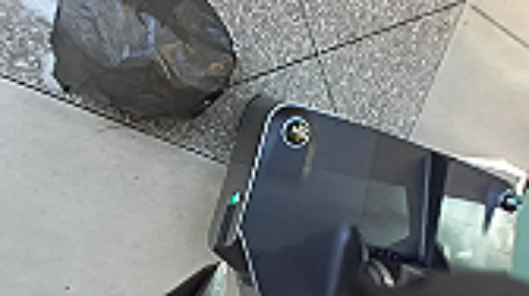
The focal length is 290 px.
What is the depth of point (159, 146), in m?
0.723
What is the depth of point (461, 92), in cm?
98.3
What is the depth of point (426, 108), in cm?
95.0
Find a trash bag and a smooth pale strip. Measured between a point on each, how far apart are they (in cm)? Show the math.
Trash bag: pixel (149, 61), depth ≈ 49.0 cm
Smooth pale strip: pixel (102, 190), depth ≈ 70.2 cm
Offset across the image ≈ 32.4 cm
Depth offset = 70.2 - 49.0 = 21.2 cm
Total distance = √(offset across the image² + depth offset²) = √(32.4² + 21.2²) = 38.7 cm
